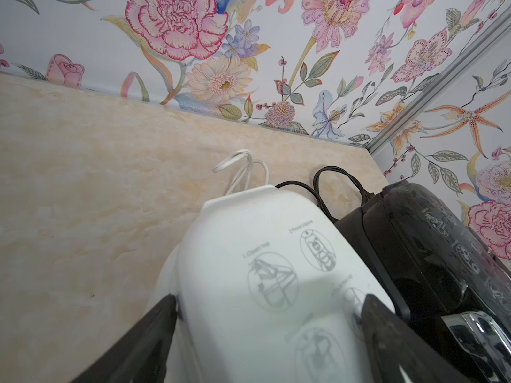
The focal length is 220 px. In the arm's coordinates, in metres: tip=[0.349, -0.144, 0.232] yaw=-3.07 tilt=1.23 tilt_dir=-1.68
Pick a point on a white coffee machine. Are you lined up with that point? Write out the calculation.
White coffee machine: at (265, 265)
Going straight down, the gripper lands at: (270, 308)
Offset right in the picture ≈ -0.008 m
Offset up in the picture ≈ 0.013 m
Picture right, in the arm's axes = (cos(yaw), sin(yaw)) = (cos(-3.07), sin(-3.07)) = (-0.997, -0.072)
Picture up, in the arm's axes = (-sin(yaw), cos(yaw)) = (0.072, -0.997)
Move = offset right × picture right + offset up × picture up = -0.008 × (-0.997, -0.072) + 0.013 × (0.072, -0.997) = (0.009, -0.012) m
New position = tip + move = (0.349, -0.144) + (0.009, -0.012) = (0.358, -0.156) m
Length of the move = √(0.009² + (-0.012)²) = 0.015 m
Lined up (within 0.02 m)? 0.015 < 0.02, so yes
